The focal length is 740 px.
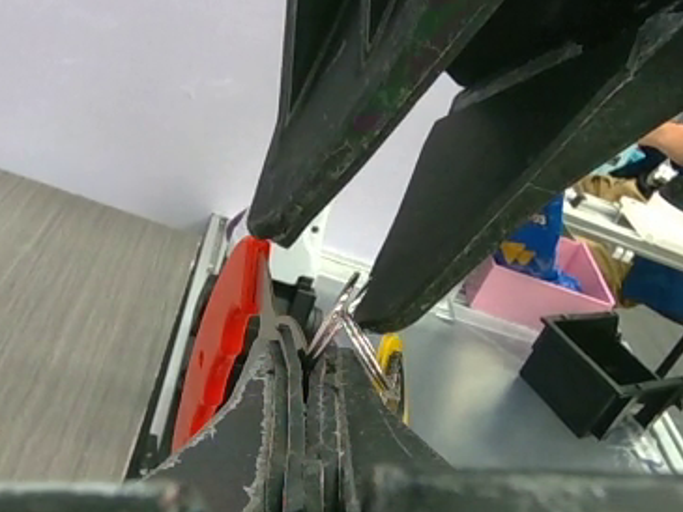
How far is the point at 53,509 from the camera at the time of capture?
0.033 metres

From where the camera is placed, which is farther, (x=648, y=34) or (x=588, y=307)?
(x=588, y=307)

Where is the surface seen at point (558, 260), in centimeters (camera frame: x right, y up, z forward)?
(30.0, -0.7, 102.4)

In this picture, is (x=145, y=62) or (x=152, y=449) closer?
(x=152, y=449)

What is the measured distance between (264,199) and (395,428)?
0.062 metres

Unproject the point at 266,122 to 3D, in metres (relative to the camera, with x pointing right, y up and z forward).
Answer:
(-0.082, 0.145, 0.800)

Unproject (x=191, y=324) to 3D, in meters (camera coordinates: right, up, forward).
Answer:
(-0.129, -0.059, 0.629)

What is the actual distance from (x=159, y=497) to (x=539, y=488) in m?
0.018

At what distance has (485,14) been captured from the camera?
0.126 m

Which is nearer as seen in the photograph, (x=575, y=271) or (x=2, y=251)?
(x=2, y=251)

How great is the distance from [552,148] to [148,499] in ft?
0.382

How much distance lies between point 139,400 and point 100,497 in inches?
22.78

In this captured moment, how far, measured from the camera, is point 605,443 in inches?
31.16

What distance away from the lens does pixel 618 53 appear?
136 mm

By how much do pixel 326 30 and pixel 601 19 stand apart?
5.7 centimetres

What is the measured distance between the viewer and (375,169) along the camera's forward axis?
0.838m

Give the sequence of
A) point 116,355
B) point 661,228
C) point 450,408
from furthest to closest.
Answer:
point 661,228
point 450,408
point 116,355

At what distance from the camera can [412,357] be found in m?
0.790

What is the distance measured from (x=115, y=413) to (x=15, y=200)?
0.304 meters

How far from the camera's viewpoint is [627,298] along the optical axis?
1545 millimetres

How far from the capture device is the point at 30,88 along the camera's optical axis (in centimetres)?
77.3

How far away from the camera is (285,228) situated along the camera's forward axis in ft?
0.451

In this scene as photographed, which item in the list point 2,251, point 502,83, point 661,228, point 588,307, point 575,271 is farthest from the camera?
point 661,228
